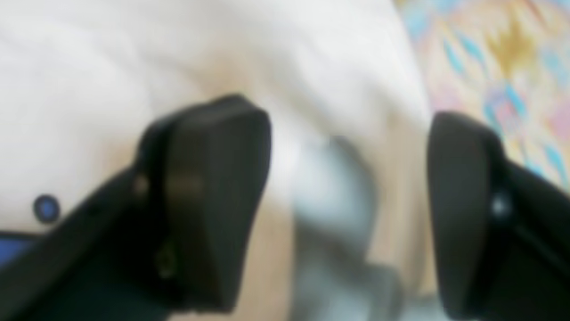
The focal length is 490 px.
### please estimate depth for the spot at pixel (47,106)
18.8cm

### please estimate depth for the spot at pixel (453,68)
16.5cm

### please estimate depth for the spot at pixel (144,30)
18.3cm

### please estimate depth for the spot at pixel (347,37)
17.1cm

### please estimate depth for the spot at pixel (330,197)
17.1cm

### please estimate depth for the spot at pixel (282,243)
17.4cm

